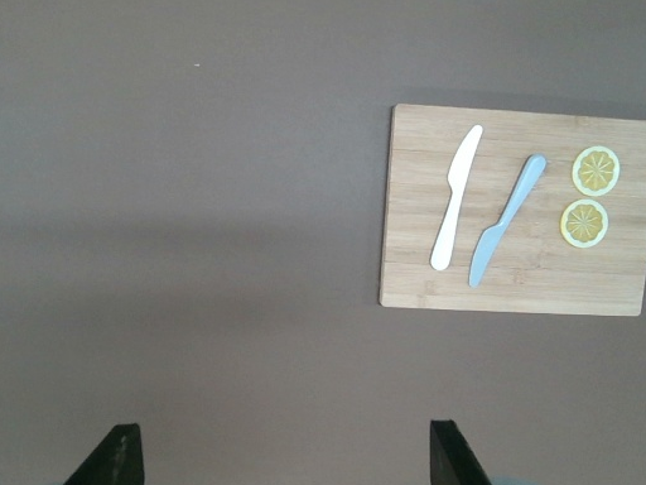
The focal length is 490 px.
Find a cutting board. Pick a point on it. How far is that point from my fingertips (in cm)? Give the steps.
Where the fingertips would meet: pixel (286, 430), depth ≈ 16.4 cm
Cutting board: pixel (538, 274), depth ≈ 58.9 cm
Ahead = object depth − fingertip depth = 58.9 − 16.4 = 42.5 cm
Right of the fingertips ≈ 27.7 cm
Down from the fingertips ≈ -3.2 cm
Total distance = √(ahead² + right² + down²) = √(42.5² + 27.7² + (-3.2)²) = 50.8 cm
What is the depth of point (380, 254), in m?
0.592
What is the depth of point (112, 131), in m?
0.560
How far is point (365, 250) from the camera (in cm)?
59.1
